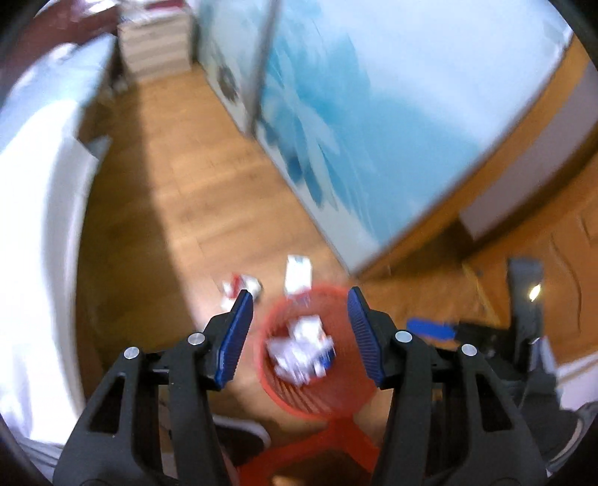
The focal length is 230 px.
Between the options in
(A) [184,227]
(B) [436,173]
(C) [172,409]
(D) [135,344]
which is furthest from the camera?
(A) [184,227]

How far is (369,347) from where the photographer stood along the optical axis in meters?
0.085

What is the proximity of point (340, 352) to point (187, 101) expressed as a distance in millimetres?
1464

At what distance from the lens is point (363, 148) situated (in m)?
0.526

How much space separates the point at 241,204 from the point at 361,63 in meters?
0.631

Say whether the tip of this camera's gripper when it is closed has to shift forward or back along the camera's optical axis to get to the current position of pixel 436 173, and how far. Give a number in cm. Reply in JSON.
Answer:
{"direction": "forward", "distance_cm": 25.6}

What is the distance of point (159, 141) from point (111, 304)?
762mm

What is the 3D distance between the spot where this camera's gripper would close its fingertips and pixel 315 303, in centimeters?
50.3

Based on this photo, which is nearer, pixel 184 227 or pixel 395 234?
pixel 395 234

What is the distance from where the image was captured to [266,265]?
2.474 ft

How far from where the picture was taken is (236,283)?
0.694 m

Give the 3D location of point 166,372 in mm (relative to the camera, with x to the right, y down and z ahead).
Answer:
(-48, 48, 61)

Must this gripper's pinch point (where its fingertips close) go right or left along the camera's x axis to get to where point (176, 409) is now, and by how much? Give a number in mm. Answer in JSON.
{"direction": "left", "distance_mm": 33}

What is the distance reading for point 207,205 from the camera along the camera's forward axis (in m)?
0.794

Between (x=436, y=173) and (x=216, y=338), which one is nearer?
(x=216, y=338)

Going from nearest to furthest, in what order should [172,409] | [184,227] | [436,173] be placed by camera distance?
1. [172,409]
2. [436,173]
3. [184,227]

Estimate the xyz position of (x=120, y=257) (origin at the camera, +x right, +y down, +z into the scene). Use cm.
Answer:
(-62.3, 5.9, 61.8)

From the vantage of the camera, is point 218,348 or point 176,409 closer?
point 176,409

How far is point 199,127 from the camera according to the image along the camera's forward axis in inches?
38.19

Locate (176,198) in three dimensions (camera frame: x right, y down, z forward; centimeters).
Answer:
(-46.7, -15.9, 77.2)

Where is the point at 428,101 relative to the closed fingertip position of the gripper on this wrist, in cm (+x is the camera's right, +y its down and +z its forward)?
(24.6, -29.7, 19.0)

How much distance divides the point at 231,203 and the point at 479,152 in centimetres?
78.7

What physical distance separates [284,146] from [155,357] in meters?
0.843

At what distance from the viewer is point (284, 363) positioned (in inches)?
21.66

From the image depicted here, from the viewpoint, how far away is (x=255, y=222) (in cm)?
81.4

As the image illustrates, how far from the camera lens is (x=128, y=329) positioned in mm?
528

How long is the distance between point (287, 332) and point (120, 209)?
2.546 feet
